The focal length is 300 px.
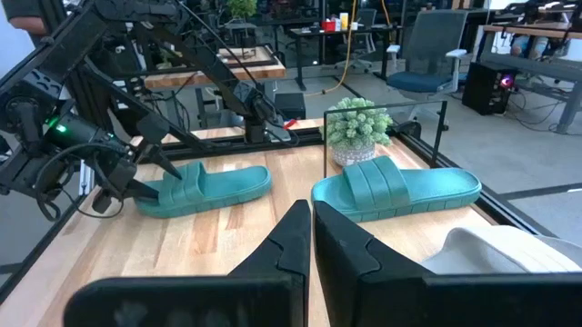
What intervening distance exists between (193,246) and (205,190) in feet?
0.390

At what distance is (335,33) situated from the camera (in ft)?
13.668

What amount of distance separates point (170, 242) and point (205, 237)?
0.055 metres

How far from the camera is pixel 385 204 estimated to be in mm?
415

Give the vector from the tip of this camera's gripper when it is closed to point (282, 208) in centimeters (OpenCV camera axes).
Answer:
(-2.3, 6.5, 41.9)

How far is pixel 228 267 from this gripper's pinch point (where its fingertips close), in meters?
0.345

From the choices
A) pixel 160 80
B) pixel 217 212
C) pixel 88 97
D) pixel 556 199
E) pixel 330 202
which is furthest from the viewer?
pixel 556 199

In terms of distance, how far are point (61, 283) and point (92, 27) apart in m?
0.365

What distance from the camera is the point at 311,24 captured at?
4392mm

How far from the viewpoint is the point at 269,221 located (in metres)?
0.499

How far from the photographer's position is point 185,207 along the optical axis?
0.512m

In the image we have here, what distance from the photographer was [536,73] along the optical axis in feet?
9.442

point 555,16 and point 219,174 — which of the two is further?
point 555,16

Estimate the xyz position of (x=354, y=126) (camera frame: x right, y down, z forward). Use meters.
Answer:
(0.127, -0.068, 0.582)

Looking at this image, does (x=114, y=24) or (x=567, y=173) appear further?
(x=567, y=173)

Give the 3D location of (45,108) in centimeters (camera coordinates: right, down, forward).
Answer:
(-32.8, -7.1, 39.4)

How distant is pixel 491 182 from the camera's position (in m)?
2.095

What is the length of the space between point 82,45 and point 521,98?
13.638 ft

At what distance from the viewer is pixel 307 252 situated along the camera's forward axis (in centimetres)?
6.9

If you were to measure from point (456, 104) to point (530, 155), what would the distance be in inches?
53.88

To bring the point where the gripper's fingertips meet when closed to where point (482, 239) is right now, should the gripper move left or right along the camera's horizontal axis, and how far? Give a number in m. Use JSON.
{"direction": "right", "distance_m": 0.188}

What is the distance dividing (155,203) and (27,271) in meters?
0.193

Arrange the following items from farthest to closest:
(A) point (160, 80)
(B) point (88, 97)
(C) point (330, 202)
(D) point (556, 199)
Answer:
(D) point (556, 199) > (A) point (160, 80) > (B) point (88, 97) > (C) point (330, 202)

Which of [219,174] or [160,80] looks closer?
[219,174]

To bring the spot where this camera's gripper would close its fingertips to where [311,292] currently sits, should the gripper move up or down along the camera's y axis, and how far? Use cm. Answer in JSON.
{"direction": "down", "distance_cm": 14.7}

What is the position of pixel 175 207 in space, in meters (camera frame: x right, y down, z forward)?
(-0.195, 0.079, 0.506)

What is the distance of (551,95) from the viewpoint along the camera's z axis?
2924 mm
